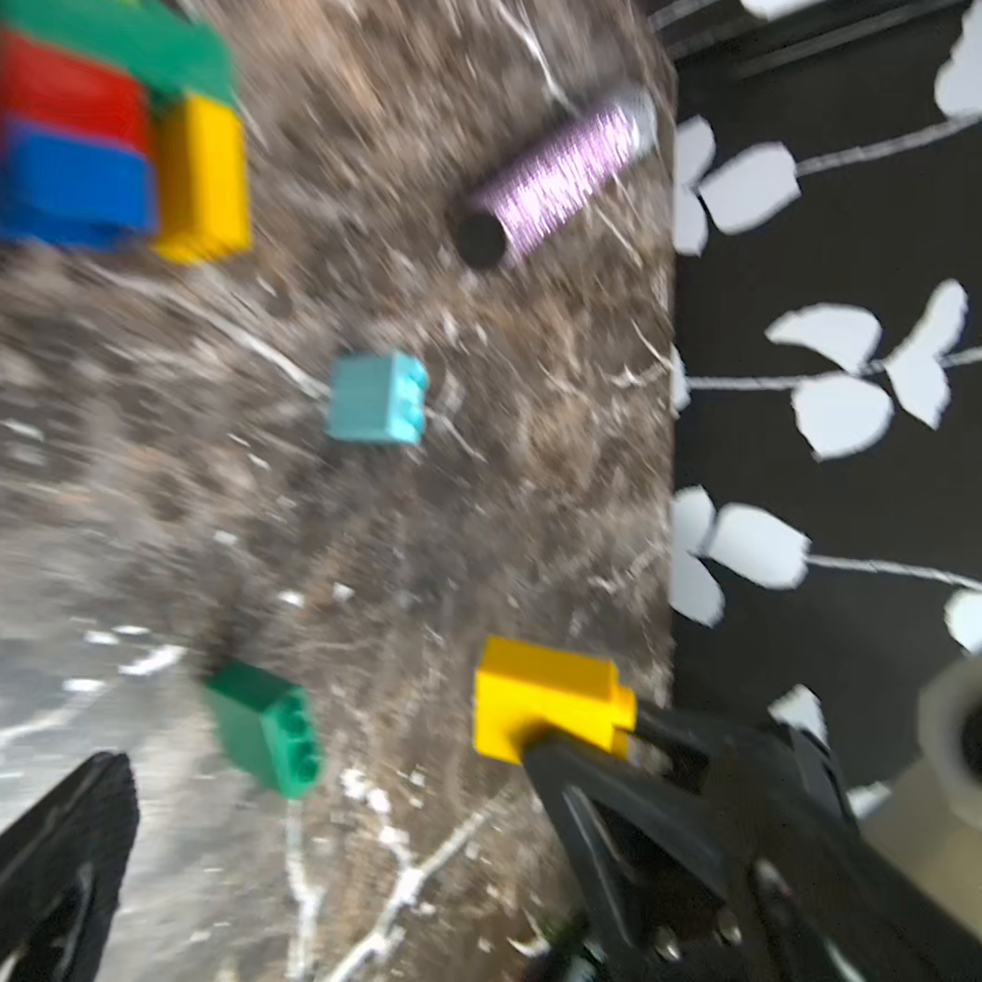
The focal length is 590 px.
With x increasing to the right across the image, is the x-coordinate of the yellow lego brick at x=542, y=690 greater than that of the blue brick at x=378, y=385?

yes

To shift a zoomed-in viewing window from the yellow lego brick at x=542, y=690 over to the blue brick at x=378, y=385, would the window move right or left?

left

